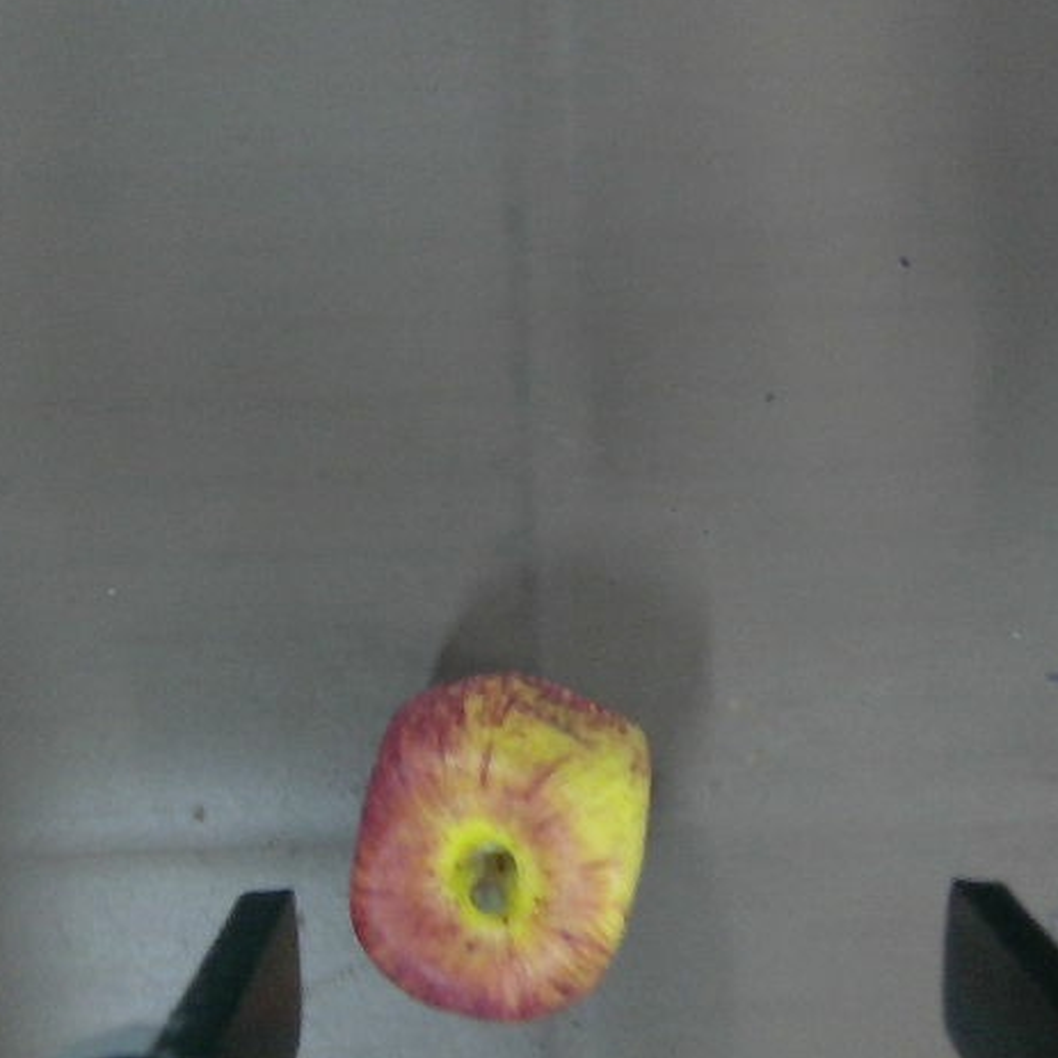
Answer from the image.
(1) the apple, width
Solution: My estimate is 56 mm.
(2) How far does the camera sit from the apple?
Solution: 210 mm from the camera.
